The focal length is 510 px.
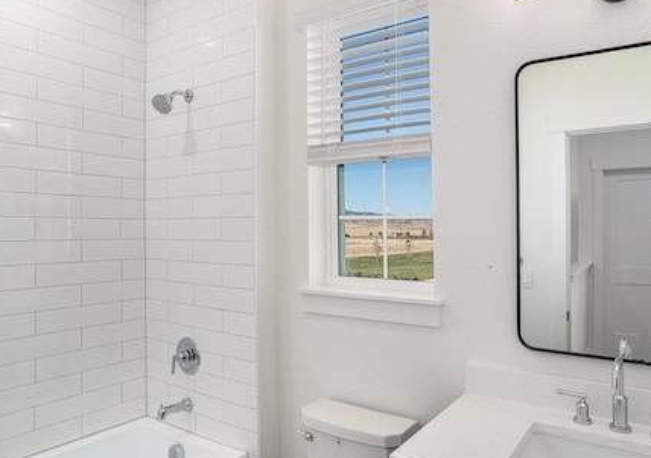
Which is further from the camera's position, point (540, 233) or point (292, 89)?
point (292, 89)

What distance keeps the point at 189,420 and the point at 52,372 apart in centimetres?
63

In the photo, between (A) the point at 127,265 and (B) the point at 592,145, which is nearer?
(B) the point at 592,145

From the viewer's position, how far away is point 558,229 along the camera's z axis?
1560mm

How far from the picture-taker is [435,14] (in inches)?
72.1

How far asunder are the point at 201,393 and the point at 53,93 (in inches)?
58.3

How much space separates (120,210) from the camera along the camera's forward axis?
253 cm

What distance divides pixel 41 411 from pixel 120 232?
0.86m

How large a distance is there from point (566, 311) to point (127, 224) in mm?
2015

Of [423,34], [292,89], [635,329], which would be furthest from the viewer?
[292,89]

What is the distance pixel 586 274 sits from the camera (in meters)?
1.52

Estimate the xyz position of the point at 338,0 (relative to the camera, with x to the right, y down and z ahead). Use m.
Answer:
(0.05, -0.91, 2.07)

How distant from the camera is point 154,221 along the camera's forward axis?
2.59 metres

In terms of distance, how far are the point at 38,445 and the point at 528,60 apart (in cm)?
244

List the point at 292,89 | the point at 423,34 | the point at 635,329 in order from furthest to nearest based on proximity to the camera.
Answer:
the point at 292,89 → the point at 423,34 → the point at 635,329

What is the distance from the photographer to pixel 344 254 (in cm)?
225

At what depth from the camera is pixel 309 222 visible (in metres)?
2.18

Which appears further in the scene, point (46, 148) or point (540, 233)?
point (46, 148)

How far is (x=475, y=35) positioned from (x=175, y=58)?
1461 millimetres

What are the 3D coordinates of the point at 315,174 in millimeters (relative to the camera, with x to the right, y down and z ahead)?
(-40, -234, 2219)

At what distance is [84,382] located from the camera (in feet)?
7.73

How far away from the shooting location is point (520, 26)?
5.43 feet

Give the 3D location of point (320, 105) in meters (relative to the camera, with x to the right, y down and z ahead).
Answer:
(-0.02, -0.51, 2.16)
